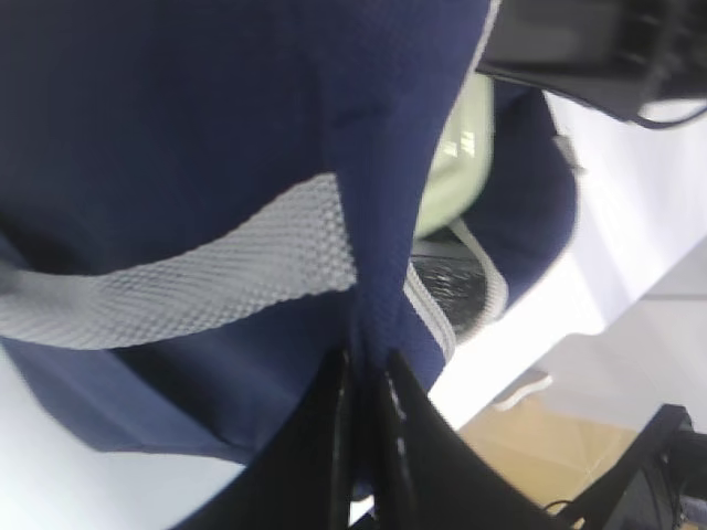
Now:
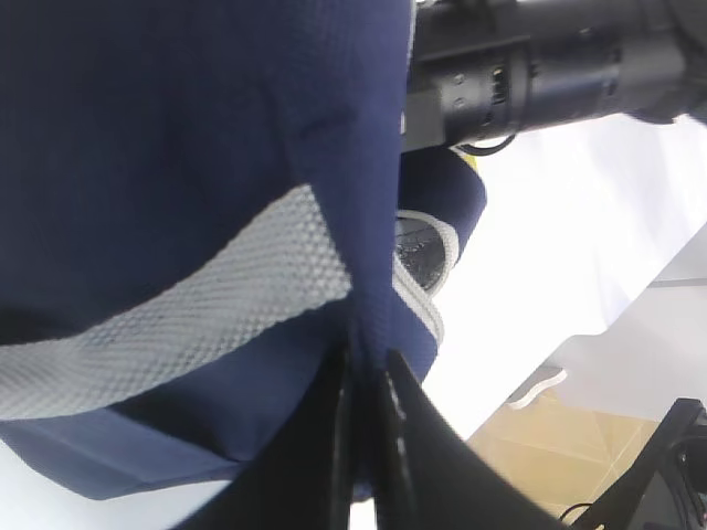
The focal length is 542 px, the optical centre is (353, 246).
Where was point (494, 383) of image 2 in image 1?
[494, 370]
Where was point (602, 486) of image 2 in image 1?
[578, 492]
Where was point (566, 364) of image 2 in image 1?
[552, 370]
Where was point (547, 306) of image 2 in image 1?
[549, 302]
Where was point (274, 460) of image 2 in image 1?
on the gripper
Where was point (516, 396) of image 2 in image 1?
[501, 398]
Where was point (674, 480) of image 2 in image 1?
[655, 480]
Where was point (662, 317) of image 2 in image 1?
[651, 329]
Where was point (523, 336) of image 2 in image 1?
[524, 328]
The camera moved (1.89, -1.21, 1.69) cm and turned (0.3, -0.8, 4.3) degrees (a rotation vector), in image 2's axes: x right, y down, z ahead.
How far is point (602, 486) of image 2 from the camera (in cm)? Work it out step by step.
Match in image 1: (578, 492)
Lens distortion: small
With the camera's turn undone = (578, 492) rotated by (-0.3, 0.8, -4.3) degrees = (606, 479)
Parallax in y = 479 - 486 = -7 px, too small to triangulate
Depth ~ 171.3 cm
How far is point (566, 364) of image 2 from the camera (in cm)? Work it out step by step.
Match in image 1: (552, 370)
Lens distortion: small
With the camera's turn undone = (552, 370) rotated by (-0.3, 0.8, -4.3) degrees = (570, 358)
Parallax in y = 358 - 364 = -6 px, too small to triangulate
Depth ~ 144.9 cm
